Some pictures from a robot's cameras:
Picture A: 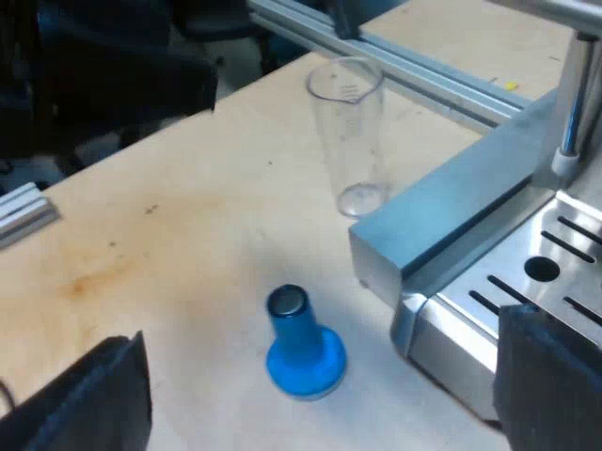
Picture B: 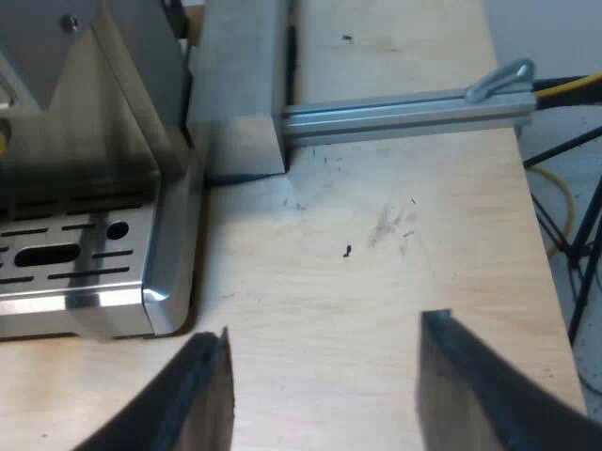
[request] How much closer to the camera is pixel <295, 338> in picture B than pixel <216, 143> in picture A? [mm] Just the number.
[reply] 94
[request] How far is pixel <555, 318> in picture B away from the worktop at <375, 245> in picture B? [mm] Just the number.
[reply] 152
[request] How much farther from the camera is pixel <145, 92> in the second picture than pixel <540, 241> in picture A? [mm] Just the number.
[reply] 106
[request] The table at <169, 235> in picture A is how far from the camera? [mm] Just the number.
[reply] 473
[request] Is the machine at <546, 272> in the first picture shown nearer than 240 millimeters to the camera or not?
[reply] Nope
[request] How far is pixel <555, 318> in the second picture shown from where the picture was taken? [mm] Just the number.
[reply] 439
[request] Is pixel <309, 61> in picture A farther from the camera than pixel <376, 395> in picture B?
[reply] Yep
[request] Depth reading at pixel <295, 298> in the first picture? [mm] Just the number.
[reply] 320
